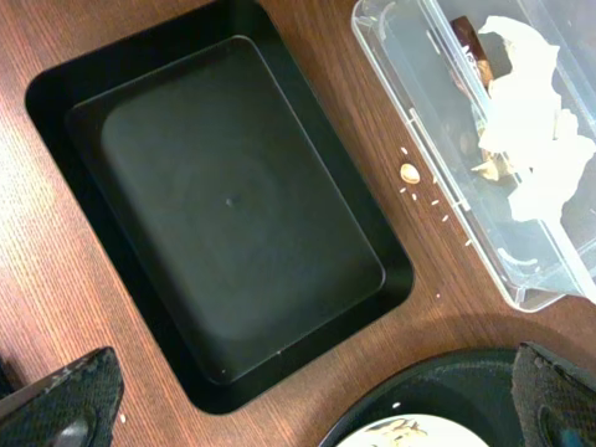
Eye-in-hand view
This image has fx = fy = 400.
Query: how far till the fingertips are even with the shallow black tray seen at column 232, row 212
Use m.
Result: 0.229 metres
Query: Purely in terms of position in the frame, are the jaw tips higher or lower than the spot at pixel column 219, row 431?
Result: higher
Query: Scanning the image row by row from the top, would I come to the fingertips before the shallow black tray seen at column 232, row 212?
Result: no
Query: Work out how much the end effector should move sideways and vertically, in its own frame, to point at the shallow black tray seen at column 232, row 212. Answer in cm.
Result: left: 7.1 centimetres / down: 6.5 centimetres
